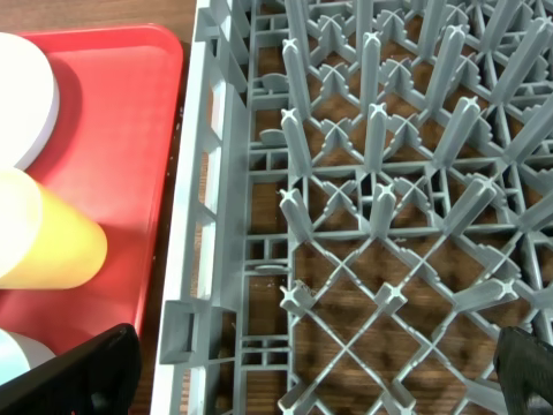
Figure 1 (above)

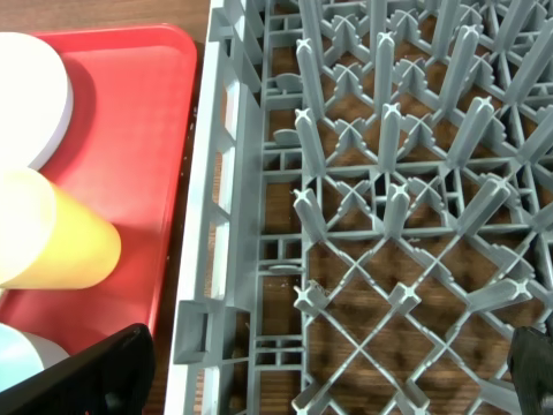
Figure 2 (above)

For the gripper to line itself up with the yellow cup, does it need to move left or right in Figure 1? left
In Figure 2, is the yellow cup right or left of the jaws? left
